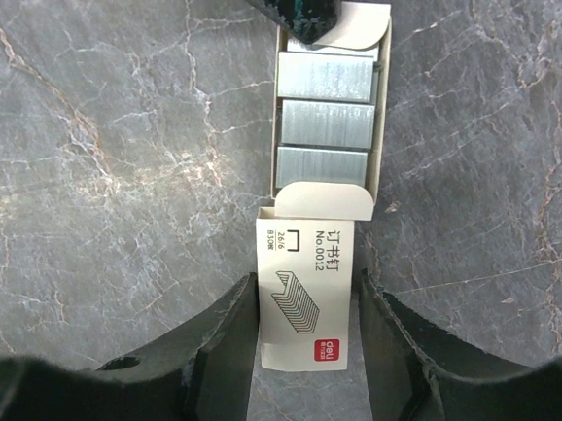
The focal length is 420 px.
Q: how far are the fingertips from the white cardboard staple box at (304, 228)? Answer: 1.1 inches.
